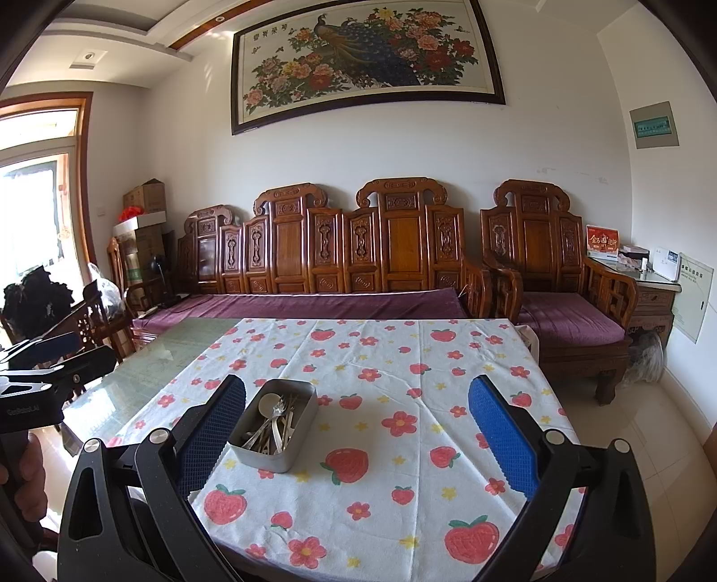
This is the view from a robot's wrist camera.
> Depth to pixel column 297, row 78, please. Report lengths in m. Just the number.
1.33
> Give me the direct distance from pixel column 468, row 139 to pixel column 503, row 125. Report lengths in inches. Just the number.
10
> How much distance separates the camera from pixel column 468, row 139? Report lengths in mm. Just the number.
1314
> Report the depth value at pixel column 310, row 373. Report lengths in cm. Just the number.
69
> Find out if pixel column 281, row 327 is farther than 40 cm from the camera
yes
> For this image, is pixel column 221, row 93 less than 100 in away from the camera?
yes
